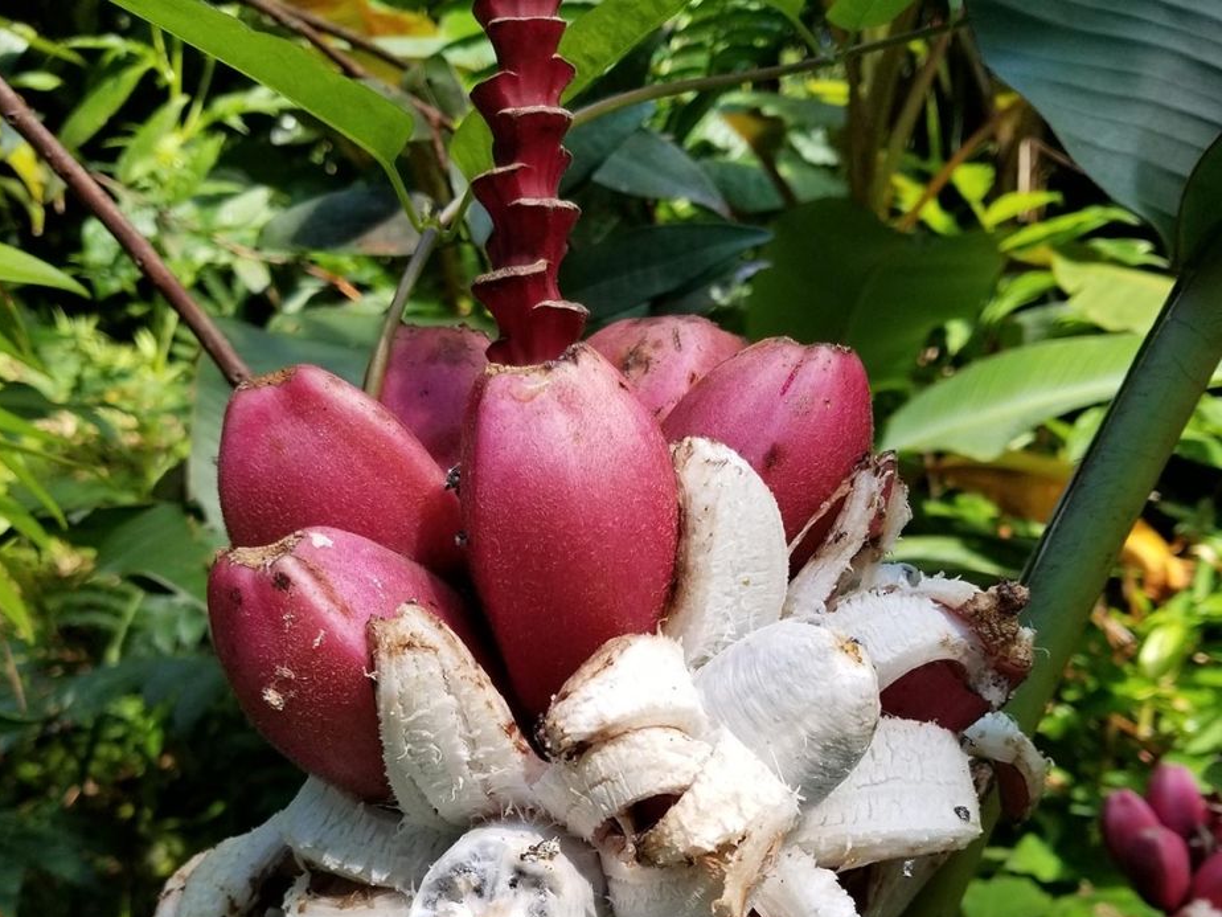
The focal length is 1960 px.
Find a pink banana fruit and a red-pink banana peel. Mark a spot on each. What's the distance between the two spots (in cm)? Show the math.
Pink banana fruit: at (318, 643), depth ≈ 37.0 cm
Red-pink banana peel: at (564, 515), depth ≈ 36.8 cm
Offset across the image ≈ 5.2 cm
Depth offset = 37.0 - 36.8 = 0.2 cm
Total distance = √(offset across the image² + depth offset²) = √(5.2² + 0.2²) = 5.2 cm
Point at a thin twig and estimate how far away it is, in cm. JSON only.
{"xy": [758, 73], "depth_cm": 47.2}
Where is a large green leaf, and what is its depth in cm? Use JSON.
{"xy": [866, 285], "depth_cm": 61.1}
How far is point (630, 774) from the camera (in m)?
0.35
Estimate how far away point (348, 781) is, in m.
0.39
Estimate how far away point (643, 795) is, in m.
0.36
